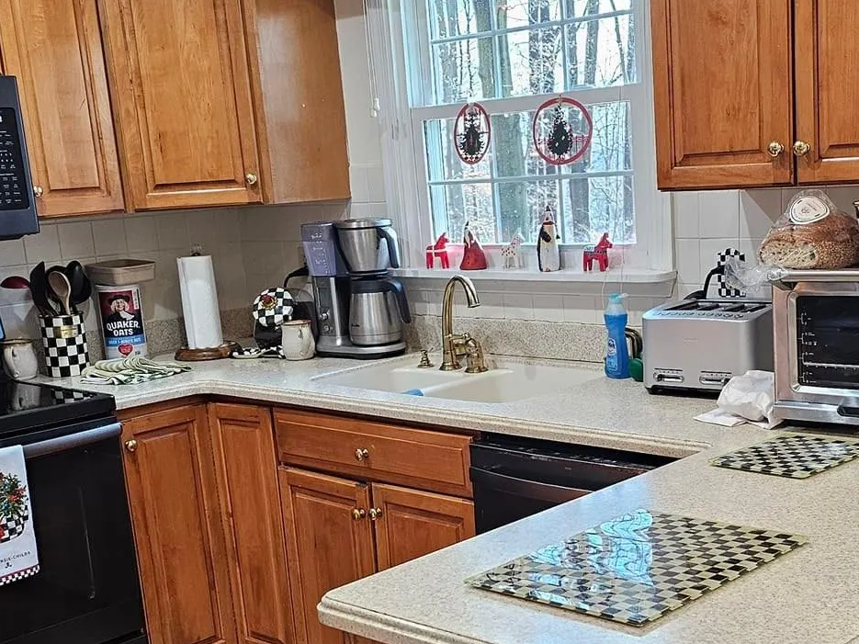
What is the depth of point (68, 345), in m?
3.55
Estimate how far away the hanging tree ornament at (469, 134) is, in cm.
356.2
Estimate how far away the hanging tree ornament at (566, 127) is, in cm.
335.4
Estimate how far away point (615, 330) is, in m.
3.04
